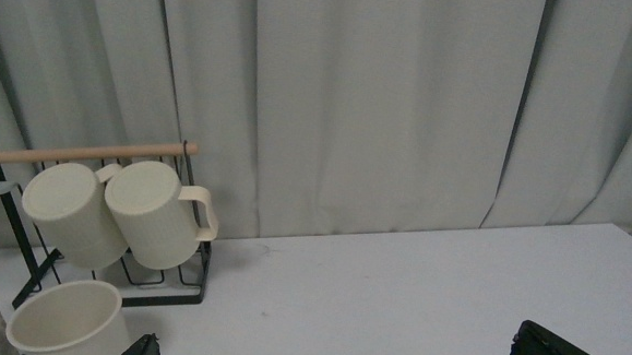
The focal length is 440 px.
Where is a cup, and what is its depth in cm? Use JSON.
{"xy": [87, 316], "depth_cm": 42.8}
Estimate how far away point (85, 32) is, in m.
0.468
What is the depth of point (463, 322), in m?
0.493
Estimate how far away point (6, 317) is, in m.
0.514
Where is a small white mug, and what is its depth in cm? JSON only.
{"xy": [62, 201], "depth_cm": 42.4}
